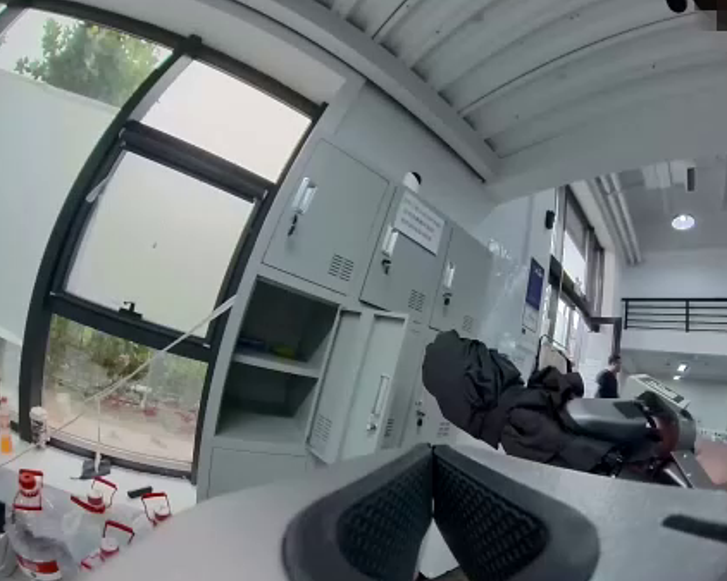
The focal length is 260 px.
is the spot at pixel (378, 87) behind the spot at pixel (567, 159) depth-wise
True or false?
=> True.
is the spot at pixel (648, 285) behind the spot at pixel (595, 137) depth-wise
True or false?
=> True.
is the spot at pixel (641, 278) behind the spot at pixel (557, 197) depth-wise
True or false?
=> True.
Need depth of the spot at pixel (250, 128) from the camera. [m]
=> 1.36 meters.
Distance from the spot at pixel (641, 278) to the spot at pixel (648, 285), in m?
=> 0.25 meters.
